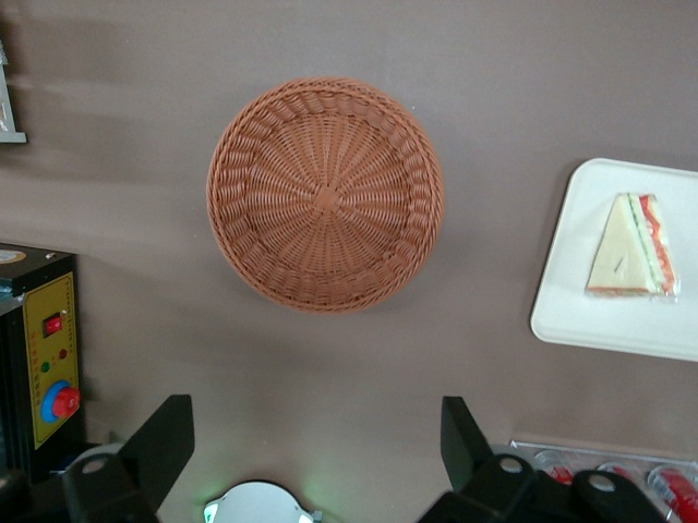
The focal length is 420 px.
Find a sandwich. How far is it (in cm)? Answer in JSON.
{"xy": [633, 250], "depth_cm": 52.3}
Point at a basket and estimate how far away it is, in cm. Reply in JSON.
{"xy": [325, 194], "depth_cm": 56.0}
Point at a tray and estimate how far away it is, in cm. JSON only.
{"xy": [578, 316], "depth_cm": 61.9}
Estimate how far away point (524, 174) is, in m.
0.563
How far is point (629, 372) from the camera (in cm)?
64.7
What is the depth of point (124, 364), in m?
0.657
